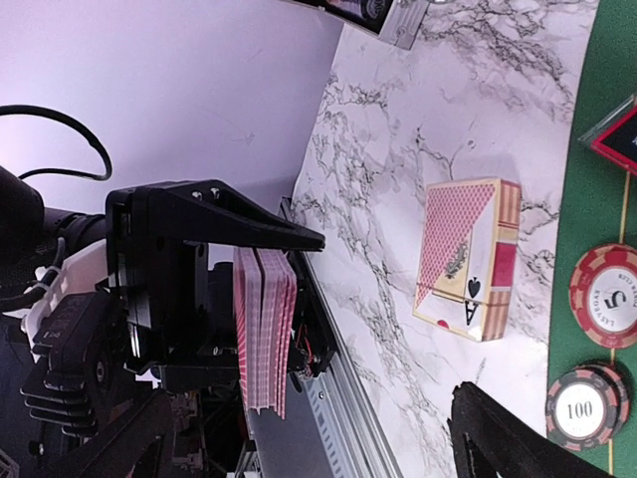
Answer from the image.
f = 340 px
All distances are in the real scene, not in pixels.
Now find how far the point at (439, 107) is from the point at (382, 342). Tell me briefly.

Just about 20.2 cm.

Compute the depth of the point at (281, 158) in camera coordinates. Tell me briefly.

It's roughly 57.0 cm from the lens.

The point at (382, 342) vs the point at (500, 439): is the first one nearer the camera?

no

What's the spatial distance between the point at (500, 439) and the point at (281, 158)? Tell me briefly.

Approximately 54.6 cm.

What's the camera's distance to the point at (439, 107)? Tell me briefly.

It's roughly 23.9 cm from the lens.

